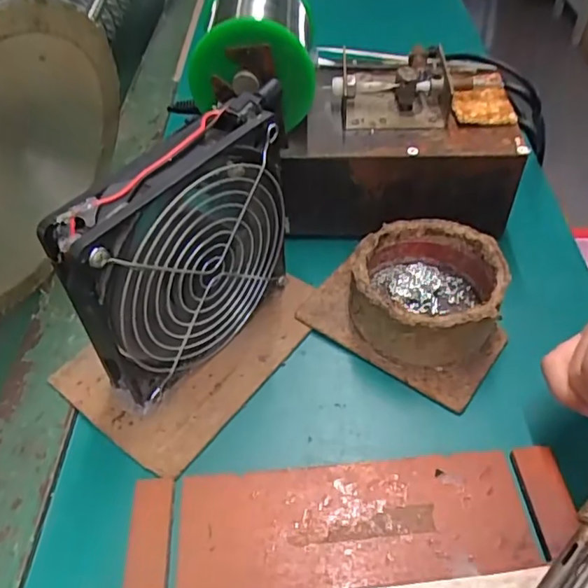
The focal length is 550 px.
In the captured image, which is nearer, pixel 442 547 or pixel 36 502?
pixel 442 547

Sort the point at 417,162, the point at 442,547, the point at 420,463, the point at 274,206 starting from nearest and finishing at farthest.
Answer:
the point at 442,547 < the point at 420,463 < the point at 274,206 < the point at 417,162

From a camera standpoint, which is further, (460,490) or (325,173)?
(325,173)

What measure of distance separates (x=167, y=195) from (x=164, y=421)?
125 mm

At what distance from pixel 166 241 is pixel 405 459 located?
153mm

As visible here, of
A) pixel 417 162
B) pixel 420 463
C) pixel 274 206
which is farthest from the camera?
pixel 417 162

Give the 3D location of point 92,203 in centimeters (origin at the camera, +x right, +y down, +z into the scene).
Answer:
(-8.1, -3.6, 21.9)

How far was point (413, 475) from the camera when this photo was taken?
0.260 meters

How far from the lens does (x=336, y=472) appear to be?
0.263m

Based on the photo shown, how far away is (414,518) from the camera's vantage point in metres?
0.246

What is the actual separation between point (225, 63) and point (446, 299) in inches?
7.31

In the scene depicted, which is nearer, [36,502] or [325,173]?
[36,502]

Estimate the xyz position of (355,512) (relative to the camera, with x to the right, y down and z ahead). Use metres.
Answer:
(0.028, 0.100, 0.249)

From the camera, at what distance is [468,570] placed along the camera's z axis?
230mm

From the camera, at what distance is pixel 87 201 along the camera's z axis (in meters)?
0.218

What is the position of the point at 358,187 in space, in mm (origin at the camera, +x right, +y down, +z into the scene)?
(40, -67, 342)

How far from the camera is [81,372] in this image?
0.308 meters

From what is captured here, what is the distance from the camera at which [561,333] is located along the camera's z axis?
0.316 metres

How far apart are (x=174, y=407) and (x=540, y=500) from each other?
0.611ft

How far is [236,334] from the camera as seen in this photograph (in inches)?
12.58

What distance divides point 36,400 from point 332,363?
0.539ft

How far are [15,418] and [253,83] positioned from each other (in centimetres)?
22.1

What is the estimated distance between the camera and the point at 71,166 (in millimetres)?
345
